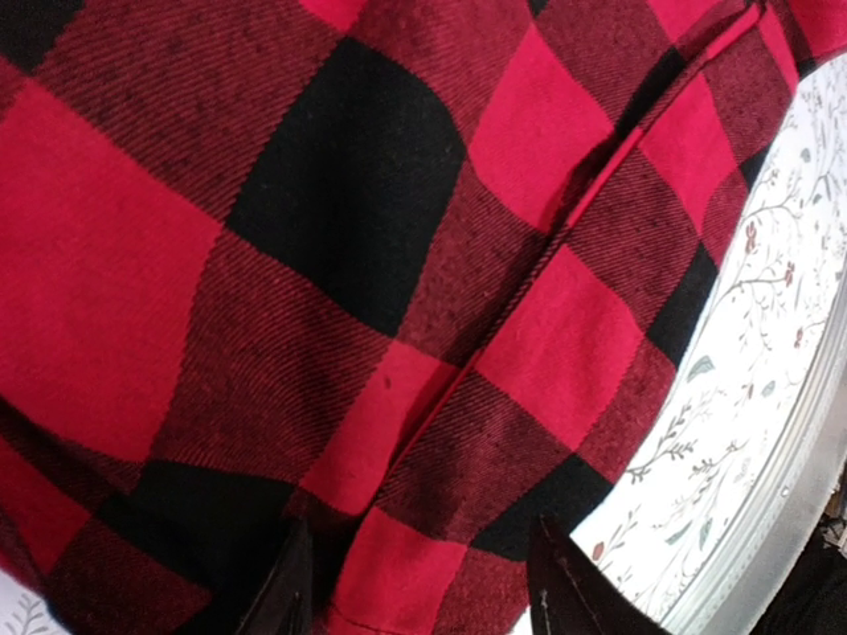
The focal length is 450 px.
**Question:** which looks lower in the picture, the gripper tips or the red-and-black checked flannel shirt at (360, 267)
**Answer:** In the picture, the gripper tips appear lower than the red-and-black checked flannel shirt at (360, 267).

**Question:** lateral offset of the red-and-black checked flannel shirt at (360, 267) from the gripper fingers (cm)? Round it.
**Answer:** Just about 1 centimeter left.

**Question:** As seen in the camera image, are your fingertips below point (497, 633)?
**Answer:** No.

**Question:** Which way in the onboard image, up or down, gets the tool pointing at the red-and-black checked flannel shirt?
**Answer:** Up, in the camera frame.

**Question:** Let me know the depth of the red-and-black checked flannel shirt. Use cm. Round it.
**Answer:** Roughly 8 centimeters from the viewpoint.

